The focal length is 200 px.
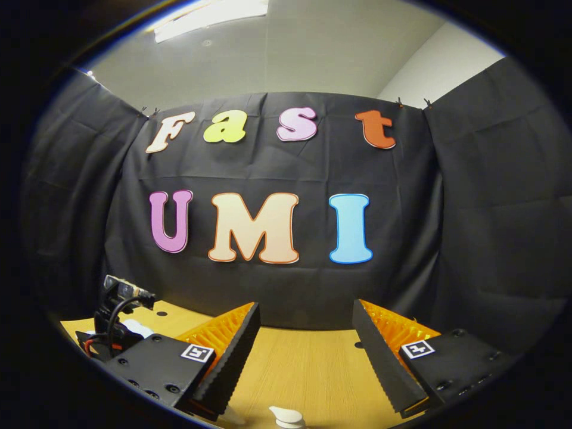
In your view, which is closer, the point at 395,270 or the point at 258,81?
the point at 395,270

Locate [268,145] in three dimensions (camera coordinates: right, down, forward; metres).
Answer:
(-0.088, -0.363, 0.834)

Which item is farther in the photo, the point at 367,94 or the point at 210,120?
the point at 367,94

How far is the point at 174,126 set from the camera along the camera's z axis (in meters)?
0.904

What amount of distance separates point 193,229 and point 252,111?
29.38 inches

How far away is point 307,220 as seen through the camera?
0.754 m

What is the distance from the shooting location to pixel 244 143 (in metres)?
0.838

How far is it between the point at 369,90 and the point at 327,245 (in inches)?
101.72

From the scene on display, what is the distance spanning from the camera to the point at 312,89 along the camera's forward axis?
6.642 ft

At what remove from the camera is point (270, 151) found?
2.710 feet

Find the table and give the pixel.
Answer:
(306, 369)

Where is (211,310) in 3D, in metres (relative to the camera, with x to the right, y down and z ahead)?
(-0.350, 0.483, 0.716)

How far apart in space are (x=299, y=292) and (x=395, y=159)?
815mm

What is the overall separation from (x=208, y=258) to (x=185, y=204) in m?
0.287

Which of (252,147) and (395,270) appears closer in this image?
(395,270)

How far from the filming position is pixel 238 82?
1.853m

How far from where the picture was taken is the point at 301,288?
701 mm

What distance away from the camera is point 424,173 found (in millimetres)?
734
